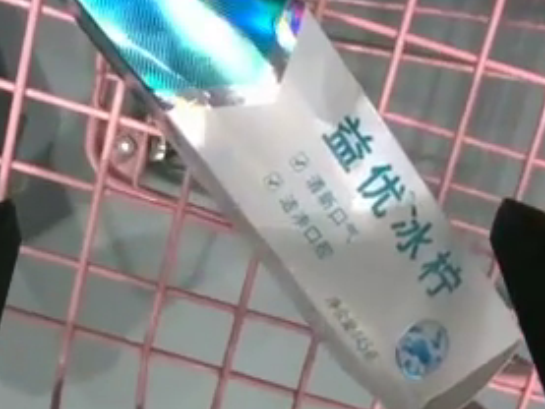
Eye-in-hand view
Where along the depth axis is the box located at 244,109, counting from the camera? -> About 14.4 centimeters
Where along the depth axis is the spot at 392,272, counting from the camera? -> About 15.2 centimeters
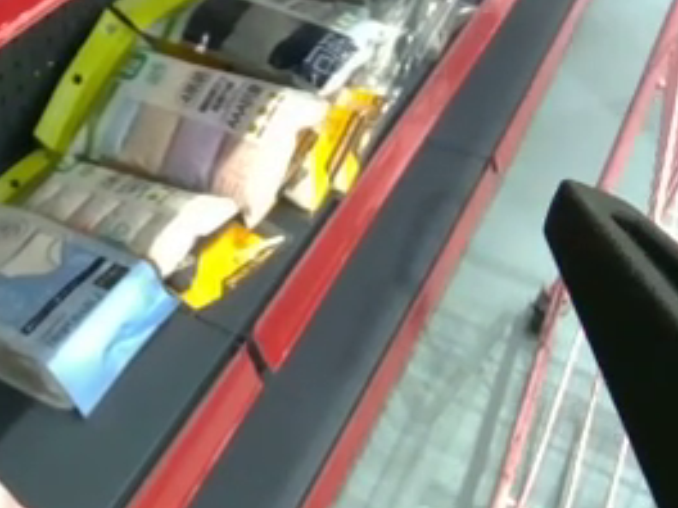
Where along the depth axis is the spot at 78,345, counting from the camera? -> About 56.3 centimeters
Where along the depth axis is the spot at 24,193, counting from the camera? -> About 72.2 centimeters
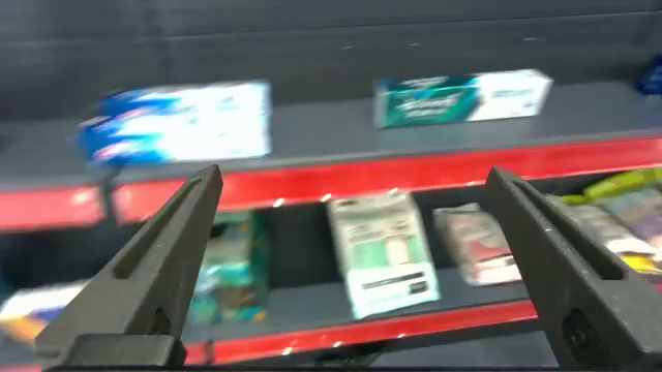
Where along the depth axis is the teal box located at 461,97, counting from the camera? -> About 41.4 centimeters
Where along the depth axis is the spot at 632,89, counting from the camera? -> About 48.1 centimeters
